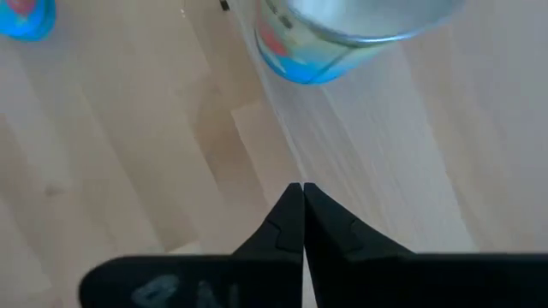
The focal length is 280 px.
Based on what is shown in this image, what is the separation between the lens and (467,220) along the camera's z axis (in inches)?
13.19

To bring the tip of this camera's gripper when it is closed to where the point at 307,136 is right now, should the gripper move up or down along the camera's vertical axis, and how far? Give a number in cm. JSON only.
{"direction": "up", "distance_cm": 3.7}

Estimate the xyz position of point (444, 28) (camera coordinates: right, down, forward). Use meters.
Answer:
(0.193, -0.139, 0.309)

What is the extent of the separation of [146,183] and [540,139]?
1.526ft

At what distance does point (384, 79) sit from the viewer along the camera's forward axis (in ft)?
1.031

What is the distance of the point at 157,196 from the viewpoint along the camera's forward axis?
0.324 meters

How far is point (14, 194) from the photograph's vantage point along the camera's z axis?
0.321m

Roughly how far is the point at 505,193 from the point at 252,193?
1.002 feet

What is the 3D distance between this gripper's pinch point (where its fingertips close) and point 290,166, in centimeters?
21.4

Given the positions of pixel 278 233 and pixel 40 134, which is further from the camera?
pixel 40 134

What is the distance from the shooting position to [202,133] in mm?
317

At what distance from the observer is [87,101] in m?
0.311

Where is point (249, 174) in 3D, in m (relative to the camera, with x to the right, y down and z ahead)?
(-0.027, 0.026, 0.323)

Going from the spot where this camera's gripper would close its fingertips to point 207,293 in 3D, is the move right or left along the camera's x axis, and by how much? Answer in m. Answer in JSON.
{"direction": "left", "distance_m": 0.019}

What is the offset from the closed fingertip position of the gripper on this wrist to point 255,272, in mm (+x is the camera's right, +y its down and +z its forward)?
(-13, -4, -75)

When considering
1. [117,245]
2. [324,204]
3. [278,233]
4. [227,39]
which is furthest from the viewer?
[117,245]

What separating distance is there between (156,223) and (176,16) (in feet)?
0.778

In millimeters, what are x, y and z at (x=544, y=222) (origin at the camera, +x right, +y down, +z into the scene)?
(332, 87, 337)

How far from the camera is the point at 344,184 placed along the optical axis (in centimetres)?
32.7

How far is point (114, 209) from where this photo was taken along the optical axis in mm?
325

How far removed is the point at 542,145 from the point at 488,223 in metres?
0.110

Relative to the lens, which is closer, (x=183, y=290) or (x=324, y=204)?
(x=183, y=290)

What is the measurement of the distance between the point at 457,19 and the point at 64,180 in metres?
0.484

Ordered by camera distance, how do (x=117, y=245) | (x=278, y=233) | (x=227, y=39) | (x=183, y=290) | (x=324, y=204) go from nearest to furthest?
(x=183, y=290)
(x=278, y=233)
(x=324, y=204)
(x=227, y=39)
(x=117, y=245)

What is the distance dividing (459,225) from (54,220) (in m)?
0.486

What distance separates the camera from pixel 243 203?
327 mm

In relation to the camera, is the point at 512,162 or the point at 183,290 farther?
the point at 512,162
